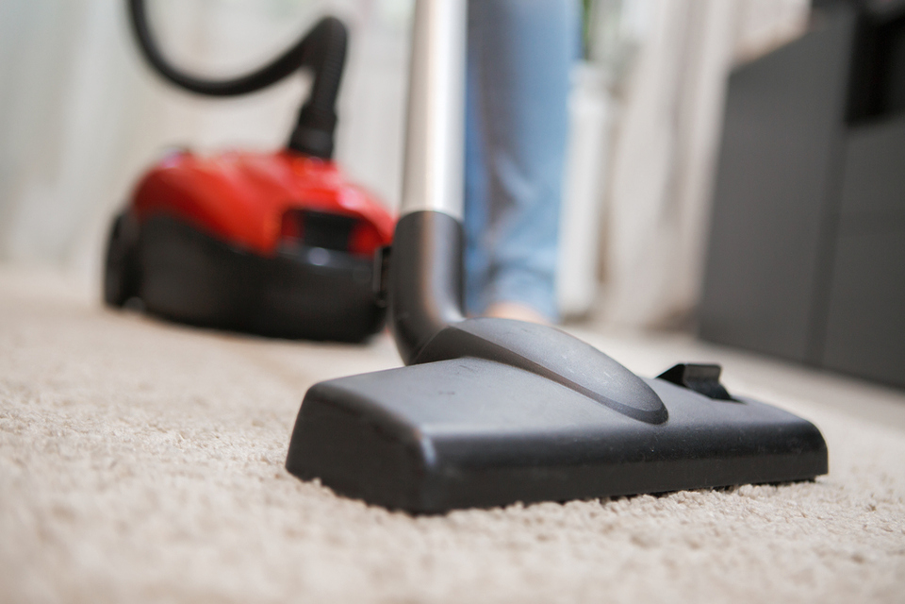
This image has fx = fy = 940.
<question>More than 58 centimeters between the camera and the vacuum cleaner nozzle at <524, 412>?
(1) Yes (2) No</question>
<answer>2</answer>
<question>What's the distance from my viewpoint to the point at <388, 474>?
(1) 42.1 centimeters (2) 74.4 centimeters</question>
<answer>1</answer>
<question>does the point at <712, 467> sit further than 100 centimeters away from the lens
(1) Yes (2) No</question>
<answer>2</answer>
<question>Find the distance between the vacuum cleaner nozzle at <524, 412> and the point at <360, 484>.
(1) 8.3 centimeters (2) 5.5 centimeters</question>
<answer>1</answer>
